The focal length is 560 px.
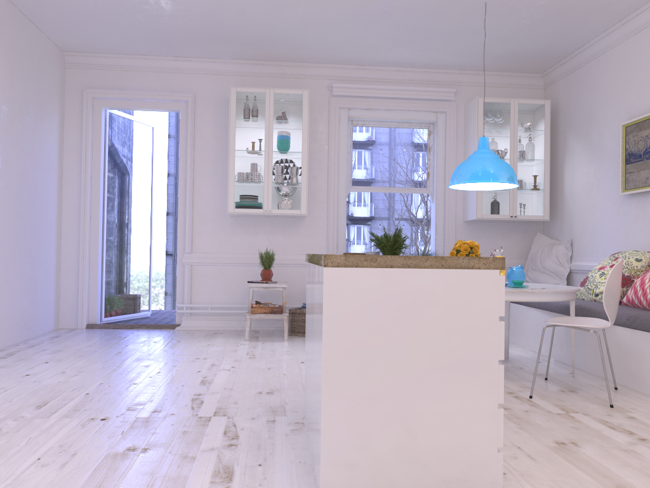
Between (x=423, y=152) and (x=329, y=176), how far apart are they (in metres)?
1.17

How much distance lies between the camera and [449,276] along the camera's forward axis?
2.00 meters

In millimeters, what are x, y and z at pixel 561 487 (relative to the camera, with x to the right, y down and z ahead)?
(869, 895, 2069)

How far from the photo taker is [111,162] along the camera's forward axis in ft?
20.9

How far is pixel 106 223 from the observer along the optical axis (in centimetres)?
633

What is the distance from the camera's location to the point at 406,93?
6269mm

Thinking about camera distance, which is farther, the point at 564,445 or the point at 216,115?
the point at 216,115

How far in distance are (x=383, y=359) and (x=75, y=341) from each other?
4075 millimetres

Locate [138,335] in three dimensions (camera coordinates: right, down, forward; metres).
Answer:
(-1.86, 0.91, 5.61)

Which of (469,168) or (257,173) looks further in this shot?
(257,173)

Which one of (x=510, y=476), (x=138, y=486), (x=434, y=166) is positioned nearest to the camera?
(x=138, y=486)

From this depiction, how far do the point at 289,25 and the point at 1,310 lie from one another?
3528mm

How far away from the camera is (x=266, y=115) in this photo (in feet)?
19.1

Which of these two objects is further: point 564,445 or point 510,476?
point 564,445

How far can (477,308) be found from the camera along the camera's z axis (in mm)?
2007

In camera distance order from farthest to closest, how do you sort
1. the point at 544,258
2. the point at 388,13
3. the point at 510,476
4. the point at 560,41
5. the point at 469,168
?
the point at 544,258, the point at 560,41, the point at 388,13, the point at 469,168, the point at 510,476

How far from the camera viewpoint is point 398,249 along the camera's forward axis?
568cm

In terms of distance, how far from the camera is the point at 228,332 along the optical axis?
589 cm

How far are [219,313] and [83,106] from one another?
8.65 feet

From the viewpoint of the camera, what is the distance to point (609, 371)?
3.91 m

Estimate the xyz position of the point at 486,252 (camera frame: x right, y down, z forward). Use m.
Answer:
(1.84, 0.10, 6.41)

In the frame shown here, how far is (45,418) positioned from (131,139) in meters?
4.52

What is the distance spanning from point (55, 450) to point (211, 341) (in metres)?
2.92
